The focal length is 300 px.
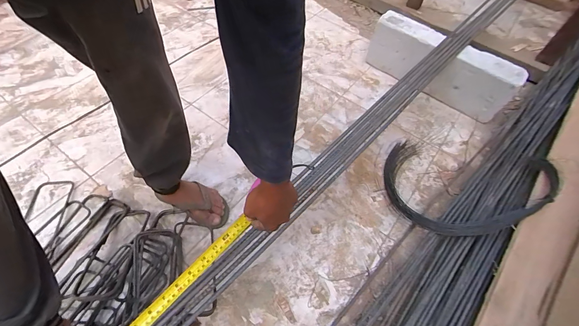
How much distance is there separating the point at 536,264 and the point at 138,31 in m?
0.936

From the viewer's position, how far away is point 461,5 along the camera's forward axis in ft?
5.586

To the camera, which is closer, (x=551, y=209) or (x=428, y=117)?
(x=551, y=209)

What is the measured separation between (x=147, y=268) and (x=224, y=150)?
434 mm

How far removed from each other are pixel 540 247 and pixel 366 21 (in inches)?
51.08

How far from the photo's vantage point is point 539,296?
67.6cm

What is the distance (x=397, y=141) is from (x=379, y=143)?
6.4 cm

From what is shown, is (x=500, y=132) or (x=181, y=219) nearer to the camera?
(x=181, y=219)

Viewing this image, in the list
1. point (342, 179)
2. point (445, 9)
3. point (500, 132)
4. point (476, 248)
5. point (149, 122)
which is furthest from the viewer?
point (445, 9)

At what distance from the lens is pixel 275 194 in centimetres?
46.2

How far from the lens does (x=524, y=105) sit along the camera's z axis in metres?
1.133

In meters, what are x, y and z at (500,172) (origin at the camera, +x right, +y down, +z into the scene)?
(0.658, 0.030, 0.945)

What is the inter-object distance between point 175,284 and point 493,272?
2.265ft

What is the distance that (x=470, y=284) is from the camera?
711 millimetres

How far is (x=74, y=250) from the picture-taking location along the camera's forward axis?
2.581 feet

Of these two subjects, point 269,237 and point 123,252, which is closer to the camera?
point 269,237

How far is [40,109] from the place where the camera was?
3.518 feet

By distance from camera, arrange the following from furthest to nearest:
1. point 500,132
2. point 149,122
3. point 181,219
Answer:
1. point 500,132
2. point 181,219
3. point 149,122

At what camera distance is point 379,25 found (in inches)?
48.68

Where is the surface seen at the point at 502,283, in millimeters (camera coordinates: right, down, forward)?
(477, 269, 678)

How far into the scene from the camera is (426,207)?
36.39 inches

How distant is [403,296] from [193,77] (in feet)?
3.437

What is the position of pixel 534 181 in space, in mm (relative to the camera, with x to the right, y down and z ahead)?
(671, 50, 830)
